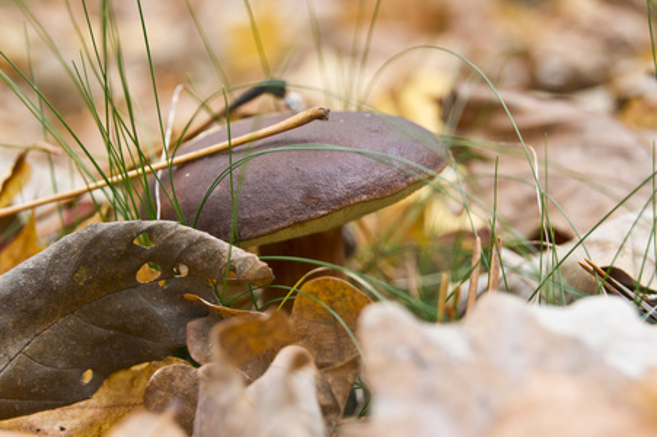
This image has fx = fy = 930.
Estimate the distance between the camera and the mushroom stem. (in cm) 29.0
In the real world, how long is the cep mushroom @ (303, 182) in cm? 7.7
Report the depth value at the cep mushroom @ (303, 182). (in cm) 24.5
